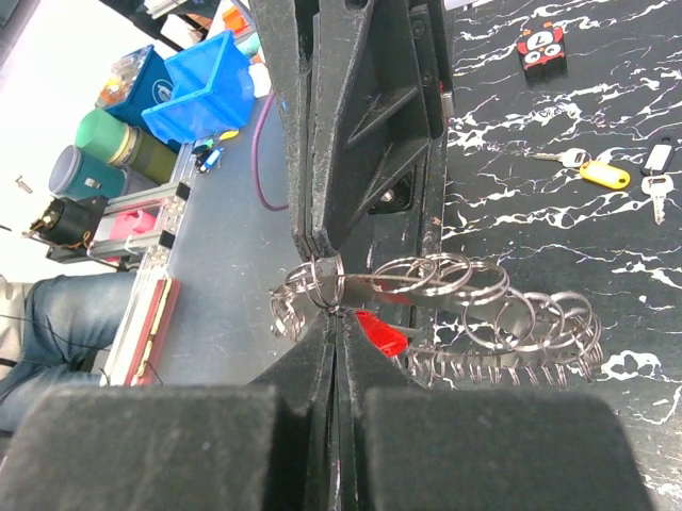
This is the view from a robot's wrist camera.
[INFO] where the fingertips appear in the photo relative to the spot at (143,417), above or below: above
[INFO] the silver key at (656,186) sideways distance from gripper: right 12.4 inches
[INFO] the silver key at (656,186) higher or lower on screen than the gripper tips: higher
